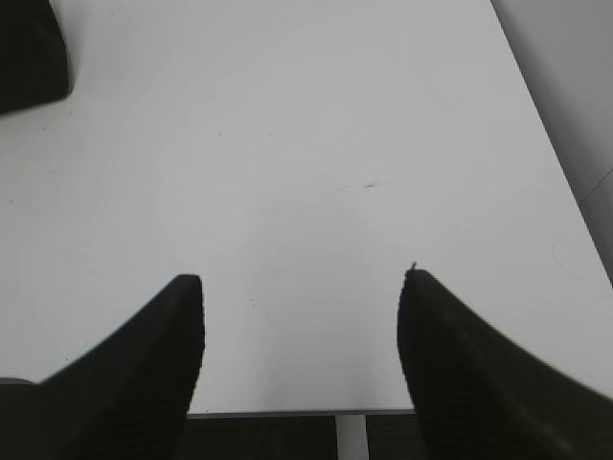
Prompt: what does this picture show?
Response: A mostly bare white surface with a few small marks, seen between two dark gripper fingers, with a dark object at the top left corner.

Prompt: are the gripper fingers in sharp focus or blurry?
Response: blurry

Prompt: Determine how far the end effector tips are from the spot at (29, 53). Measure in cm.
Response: 40.0 cm away.

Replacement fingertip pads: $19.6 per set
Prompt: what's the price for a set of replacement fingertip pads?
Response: $19.6

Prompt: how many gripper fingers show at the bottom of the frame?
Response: two

